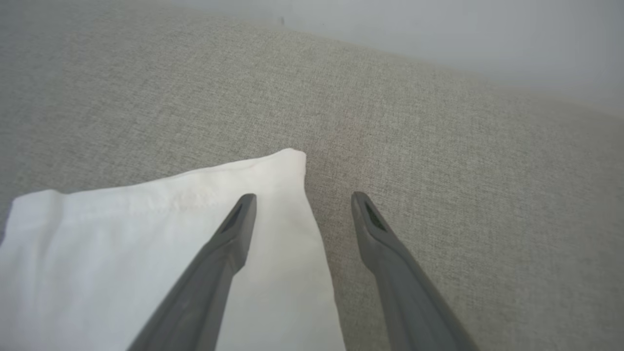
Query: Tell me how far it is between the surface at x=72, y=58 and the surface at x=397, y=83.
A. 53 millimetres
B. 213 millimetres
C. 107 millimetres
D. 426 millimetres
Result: B.
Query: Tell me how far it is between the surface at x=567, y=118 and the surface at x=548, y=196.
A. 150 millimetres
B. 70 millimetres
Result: B.
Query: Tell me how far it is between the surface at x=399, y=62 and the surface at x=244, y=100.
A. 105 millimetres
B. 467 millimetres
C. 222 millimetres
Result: A.
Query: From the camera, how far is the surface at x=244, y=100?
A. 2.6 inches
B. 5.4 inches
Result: B.
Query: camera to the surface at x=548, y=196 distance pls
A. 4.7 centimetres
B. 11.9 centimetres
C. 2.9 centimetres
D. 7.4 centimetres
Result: B.
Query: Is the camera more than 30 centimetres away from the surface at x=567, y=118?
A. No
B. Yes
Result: A.
